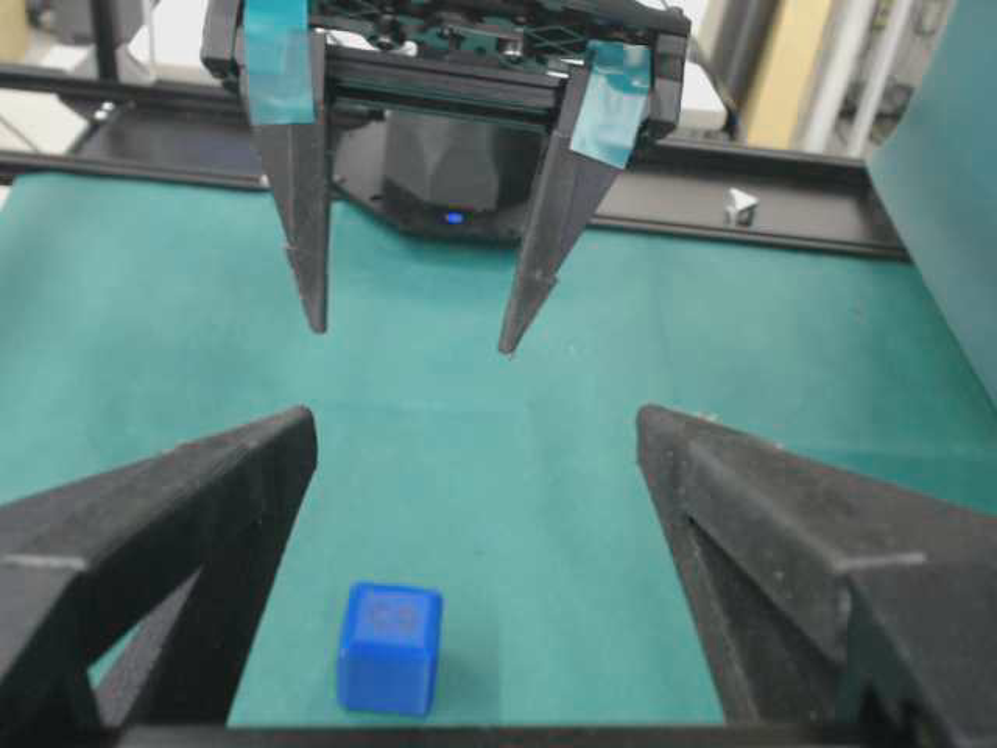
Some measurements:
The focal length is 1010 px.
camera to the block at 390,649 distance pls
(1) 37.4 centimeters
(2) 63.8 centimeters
(1) 37.4 centimeters
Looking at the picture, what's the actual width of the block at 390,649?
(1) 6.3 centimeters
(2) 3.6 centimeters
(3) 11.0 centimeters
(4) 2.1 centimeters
(2) 3.6 centimeters
